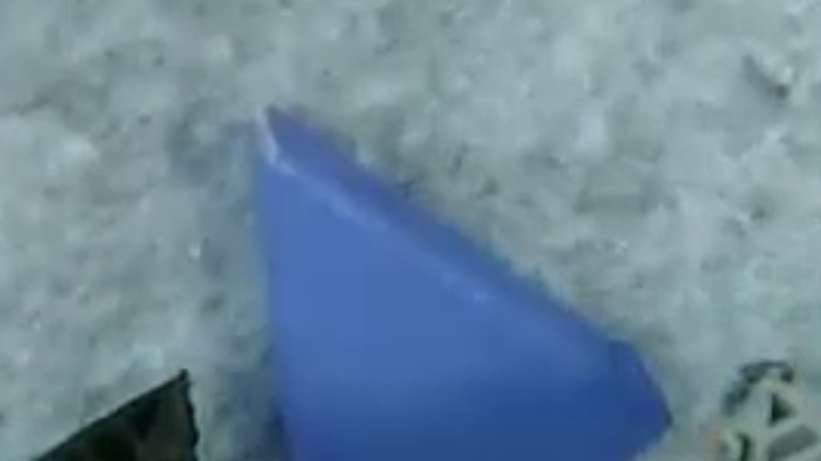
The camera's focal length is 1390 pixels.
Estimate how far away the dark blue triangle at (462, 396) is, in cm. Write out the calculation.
True size ≈ 3.3 cm
Endpoints: (274, 414), (657, 378)
Size in the image = √((657 - 274)² + (414 - 378)²) = 385 px
Distance = focal length × true size / size in the image = 1390 × 3.3 / 385 = 11.9 cm
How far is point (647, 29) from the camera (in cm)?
10.9
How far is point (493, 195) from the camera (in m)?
0.115
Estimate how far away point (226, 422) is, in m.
0.124
